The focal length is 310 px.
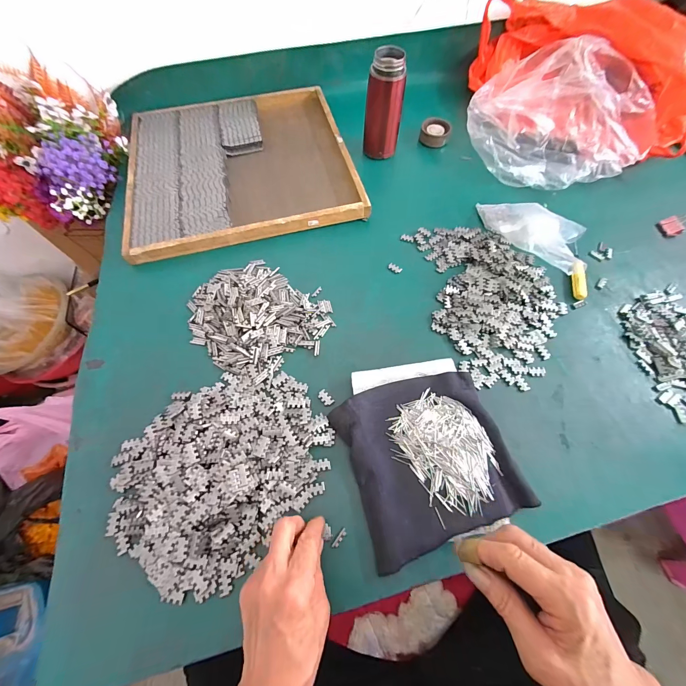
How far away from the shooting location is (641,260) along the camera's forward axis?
0.49 m

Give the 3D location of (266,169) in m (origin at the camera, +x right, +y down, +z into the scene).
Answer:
(-0.149, -0.338, 0.602)

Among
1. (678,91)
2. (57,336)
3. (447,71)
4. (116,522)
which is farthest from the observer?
(57,336)

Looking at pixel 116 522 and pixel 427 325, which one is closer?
pixel 116 522

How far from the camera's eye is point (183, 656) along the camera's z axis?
11.16 inches

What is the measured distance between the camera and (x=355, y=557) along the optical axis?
32.1 centimetres

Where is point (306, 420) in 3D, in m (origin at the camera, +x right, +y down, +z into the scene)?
(-0.043, 0.092, 0.367)

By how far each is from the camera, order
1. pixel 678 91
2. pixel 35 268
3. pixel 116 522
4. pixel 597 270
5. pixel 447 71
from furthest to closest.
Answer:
pixel 35 268 > pixel 447 71 > pixel 678 91 > pixel 597 270 > pixel 116 522

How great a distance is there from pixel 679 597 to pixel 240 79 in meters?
1.67

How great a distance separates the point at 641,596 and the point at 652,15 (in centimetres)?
134.3

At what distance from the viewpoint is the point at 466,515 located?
328 mm

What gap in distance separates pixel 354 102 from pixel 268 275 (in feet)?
1.77

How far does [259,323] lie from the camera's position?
0.43 meters

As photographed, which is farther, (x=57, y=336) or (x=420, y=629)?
(x=57, y=336)

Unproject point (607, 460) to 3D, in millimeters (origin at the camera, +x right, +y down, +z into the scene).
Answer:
(316, 140, 368)

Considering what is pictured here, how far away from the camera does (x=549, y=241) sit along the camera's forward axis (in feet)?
1.51

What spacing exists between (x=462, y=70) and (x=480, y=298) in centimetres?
60.0

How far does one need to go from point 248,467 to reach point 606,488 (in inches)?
16.12

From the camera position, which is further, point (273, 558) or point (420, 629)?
point (420, 629)

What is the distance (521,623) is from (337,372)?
28.5 cm

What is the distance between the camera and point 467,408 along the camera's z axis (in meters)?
0.38

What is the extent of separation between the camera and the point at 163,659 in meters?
0.28

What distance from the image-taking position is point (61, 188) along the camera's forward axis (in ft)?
1.83
